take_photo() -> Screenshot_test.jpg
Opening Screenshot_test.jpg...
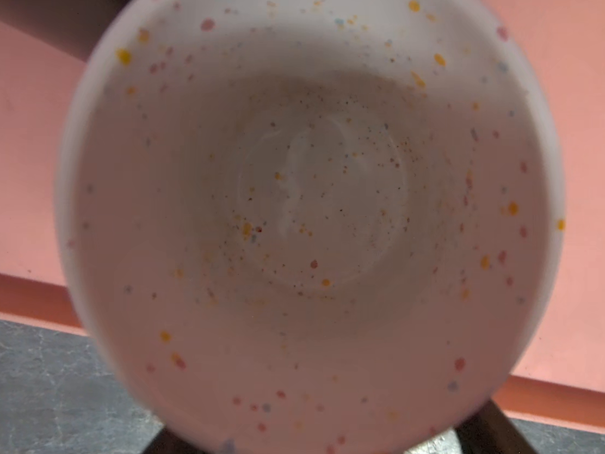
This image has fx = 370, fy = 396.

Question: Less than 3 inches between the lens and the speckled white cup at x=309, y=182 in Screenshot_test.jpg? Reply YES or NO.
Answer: NO

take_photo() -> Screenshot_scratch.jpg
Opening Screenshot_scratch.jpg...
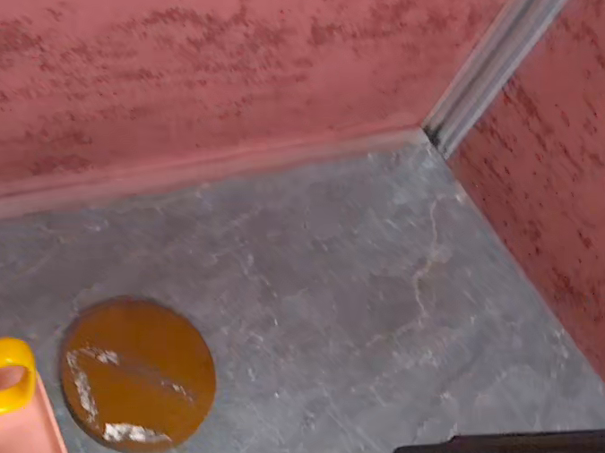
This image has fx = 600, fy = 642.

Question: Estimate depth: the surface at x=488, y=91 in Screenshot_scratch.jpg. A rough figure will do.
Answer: 29 inches

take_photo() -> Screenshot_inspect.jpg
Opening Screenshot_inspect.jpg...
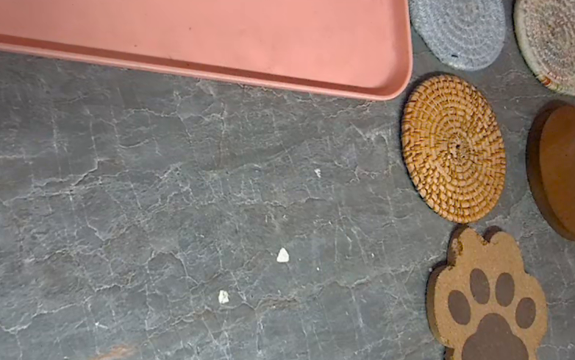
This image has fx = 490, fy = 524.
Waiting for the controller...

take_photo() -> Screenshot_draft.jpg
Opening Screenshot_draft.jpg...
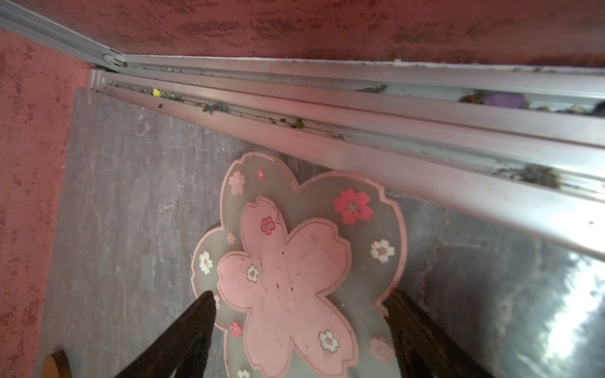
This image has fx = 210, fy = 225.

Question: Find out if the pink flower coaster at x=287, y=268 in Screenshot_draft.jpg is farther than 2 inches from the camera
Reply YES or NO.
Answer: YES

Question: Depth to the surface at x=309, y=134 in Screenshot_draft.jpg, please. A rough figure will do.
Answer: 6 inches

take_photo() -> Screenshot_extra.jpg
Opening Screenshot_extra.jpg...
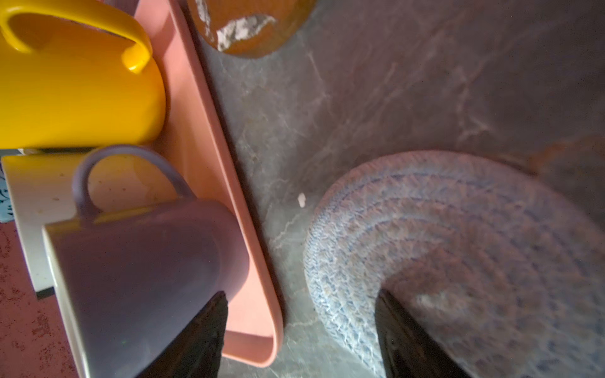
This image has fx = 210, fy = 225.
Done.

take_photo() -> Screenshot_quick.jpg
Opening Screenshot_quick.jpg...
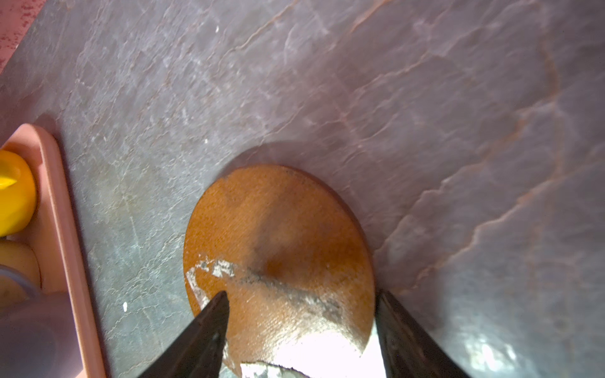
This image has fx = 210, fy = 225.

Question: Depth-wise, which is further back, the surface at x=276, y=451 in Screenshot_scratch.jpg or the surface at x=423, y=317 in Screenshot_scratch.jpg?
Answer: the surface at x=423, y=317 in Screenshot_scratch.jpg

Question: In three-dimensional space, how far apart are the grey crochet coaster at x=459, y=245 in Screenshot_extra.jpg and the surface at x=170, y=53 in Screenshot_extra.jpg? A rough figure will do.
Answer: 8 inches

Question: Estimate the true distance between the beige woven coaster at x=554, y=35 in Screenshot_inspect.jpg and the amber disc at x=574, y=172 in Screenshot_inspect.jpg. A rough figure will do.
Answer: 5 inches

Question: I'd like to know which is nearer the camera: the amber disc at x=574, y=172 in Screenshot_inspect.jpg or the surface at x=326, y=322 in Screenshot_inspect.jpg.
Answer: the surface at x=326, y=322 in Screenshot_inspect.jpg

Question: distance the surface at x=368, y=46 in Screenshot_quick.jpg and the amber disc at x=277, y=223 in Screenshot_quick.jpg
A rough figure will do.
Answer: 3 inches

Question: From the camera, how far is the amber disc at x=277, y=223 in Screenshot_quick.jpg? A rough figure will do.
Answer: 4 inches

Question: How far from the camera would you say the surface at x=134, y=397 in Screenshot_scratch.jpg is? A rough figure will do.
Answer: 15 inches

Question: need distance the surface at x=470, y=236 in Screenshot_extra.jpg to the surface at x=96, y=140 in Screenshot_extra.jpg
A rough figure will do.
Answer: 9 inches

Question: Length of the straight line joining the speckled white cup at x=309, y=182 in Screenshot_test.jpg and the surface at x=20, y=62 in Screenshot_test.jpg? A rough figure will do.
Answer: 5 inches

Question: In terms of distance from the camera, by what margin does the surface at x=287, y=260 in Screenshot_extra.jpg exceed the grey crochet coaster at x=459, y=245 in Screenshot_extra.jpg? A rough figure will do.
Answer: 2 inches

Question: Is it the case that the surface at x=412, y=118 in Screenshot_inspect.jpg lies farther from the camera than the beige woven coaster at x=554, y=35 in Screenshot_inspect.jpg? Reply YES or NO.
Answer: NO

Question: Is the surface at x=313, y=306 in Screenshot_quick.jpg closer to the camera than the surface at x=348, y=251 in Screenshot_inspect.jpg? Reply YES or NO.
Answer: YES

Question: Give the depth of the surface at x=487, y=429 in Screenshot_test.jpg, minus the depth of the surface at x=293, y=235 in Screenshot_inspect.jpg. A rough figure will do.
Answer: -10 inches

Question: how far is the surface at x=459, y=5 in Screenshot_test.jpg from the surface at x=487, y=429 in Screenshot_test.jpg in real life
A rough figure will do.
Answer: 3 inches

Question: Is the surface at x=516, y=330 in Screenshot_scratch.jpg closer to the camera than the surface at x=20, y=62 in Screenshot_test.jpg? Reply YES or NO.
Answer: NO

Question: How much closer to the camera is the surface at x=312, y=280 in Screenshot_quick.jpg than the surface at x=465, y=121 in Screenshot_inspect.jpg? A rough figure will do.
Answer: 13 inches

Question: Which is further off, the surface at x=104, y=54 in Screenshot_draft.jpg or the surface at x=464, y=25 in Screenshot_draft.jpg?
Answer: the surface at x=104, y=54 in Screenshot_draft.jpg

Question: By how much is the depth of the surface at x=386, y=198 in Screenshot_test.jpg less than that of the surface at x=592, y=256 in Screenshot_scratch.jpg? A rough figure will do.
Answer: 21 inches

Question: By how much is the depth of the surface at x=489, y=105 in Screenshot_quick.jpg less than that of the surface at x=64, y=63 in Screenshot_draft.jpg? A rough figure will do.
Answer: 11 inches

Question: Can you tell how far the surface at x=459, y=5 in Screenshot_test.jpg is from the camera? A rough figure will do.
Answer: 2 inches

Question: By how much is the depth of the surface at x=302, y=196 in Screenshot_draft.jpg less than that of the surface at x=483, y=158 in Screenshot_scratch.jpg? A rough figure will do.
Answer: 25 inches

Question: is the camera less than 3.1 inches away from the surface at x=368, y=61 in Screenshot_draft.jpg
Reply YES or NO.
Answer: NO

